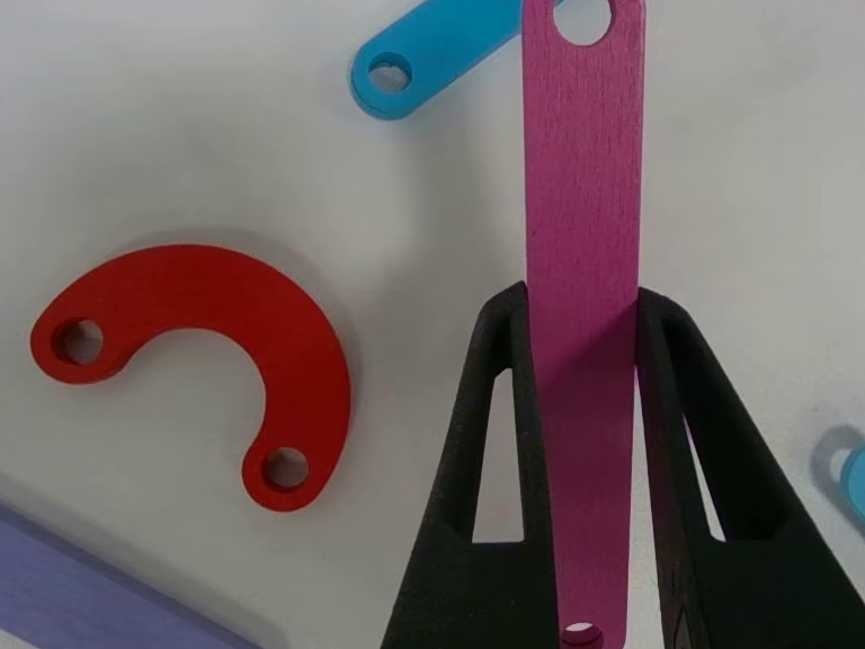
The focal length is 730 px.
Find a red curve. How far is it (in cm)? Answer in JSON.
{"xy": [267, 327], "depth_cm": 16.0}
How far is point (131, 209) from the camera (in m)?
0.163
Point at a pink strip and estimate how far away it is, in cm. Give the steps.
Location: (582, 190)
Edges: (528, 306), (635, 308)
Apparent size = sqrt((635 - 528)^2 + (308 - 306)^2) = 107 px
Physical size ≈ 1.7 cm
Depth = focal length * physical size / apparent size = 730 * 1.7 / 107 = 11.6 cm
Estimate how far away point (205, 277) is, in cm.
15.8
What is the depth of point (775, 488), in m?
0.085
